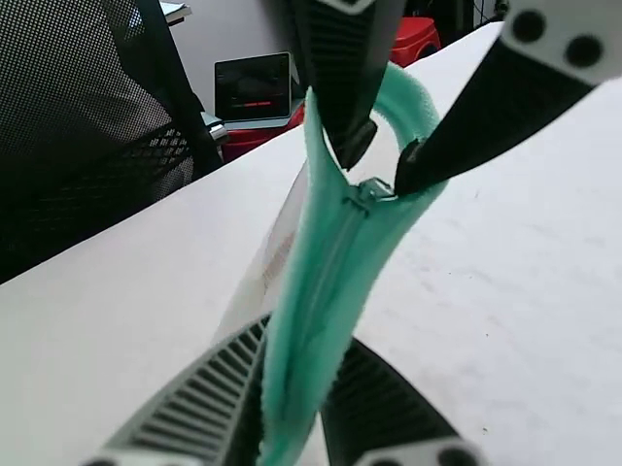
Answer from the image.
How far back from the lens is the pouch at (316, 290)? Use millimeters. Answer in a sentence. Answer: The pouch at (316, 290) has a depth from the camera of 105 mm.
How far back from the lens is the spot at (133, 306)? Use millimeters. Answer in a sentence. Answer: The spot at (133, 306) has a depth from the camera of 397 mm.
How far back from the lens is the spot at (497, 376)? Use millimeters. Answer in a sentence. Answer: The spot at (497, 376) has a depth from the camera of 259 mm.
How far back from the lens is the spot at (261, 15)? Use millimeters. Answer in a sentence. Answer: The spot at (261, 15) has a depth from the camera of 2114 mm.
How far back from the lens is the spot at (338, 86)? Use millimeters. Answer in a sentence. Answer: The spot at (338, 86) has a depth from the camera of 104 mm.
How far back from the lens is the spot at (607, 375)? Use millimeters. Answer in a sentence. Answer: The spot at (607, 375) has a depth from the camera of 244 mm.
